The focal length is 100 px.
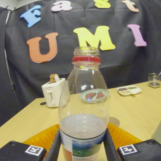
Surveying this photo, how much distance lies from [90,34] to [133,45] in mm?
434

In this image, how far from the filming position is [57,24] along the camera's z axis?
2.698 feet

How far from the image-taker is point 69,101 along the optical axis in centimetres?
9.7

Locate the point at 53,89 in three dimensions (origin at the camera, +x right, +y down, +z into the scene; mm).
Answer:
(-156, 58, 566)

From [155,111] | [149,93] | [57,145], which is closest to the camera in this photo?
[57,145]

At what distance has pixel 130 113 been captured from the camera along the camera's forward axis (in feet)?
1.20

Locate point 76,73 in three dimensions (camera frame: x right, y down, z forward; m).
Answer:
(-0.004, -0.008, 0.102)

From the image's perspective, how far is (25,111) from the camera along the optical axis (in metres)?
0.56

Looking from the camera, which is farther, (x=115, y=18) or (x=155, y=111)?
(x=115, y=18)

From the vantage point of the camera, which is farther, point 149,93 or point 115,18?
point 115,18

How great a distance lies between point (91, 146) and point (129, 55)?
0.93 metres

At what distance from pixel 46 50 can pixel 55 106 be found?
0.58 metres

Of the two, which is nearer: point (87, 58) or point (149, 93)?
point (87, 58)

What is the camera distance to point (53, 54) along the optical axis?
2.745 feet

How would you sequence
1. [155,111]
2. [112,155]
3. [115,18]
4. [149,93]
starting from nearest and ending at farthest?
1. [112,155]
2. [155,111]
3. [149,93]
4. [115,18]

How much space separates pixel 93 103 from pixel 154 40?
123.7 cm

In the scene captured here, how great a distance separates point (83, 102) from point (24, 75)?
3.054ft

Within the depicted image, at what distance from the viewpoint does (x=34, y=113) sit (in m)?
0.51

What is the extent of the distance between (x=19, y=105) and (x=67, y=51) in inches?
30.71

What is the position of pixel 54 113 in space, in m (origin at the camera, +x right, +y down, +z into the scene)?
(-0.146, 0.205, 0.512)

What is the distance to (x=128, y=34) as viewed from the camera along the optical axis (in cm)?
80.9

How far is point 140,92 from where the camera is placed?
0.57 m

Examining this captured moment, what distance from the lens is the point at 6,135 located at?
27.8 centimetres
